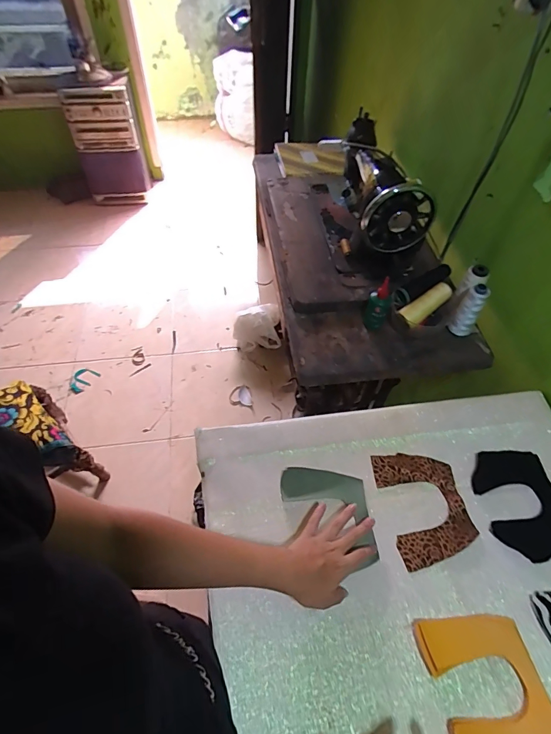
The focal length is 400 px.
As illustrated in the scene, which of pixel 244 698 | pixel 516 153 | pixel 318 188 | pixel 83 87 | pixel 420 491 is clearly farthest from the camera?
pixel 83 87

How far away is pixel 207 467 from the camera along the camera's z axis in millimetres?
623

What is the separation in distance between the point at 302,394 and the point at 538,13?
2.872 feet

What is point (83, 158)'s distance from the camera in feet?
7.674

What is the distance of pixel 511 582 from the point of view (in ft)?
1.742

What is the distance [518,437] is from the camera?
0.654 metres

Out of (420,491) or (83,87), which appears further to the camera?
(83,87)

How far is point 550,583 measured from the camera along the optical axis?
530 millimetres

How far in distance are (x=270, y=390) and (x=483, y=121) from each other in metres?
1.134

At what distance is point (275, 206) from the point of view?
106.0 cm

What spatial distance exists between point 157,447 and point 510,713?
1.231 meters

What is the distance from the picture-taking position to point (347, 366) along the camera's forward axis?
761mm

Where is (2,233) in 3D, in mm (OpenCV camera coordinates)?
(-1573, -767, 2286)

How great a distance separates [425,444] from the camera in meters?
0.646

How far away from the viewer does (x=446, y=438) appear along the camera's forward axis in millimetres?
652

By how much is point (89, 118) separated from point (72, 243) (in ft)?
2.181

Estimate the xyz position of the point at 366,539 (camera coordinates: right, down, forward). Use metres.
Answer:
(0.127, 0.240, 0.552)

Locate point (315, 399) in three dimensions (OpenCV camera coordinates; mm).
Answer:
(113, 93, 1134)

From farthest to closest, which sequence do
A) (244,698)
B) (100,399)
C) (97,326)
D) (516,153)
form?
(97,326), (100,399), (516,153), (244,698)

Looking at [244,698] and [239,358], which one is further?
[239,358]

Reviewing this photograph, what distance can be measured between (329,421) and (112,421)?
3.654ft

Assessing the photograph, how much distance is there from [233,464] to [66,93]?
7.696 ft

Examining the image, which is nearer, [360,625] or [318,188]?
[360,625]
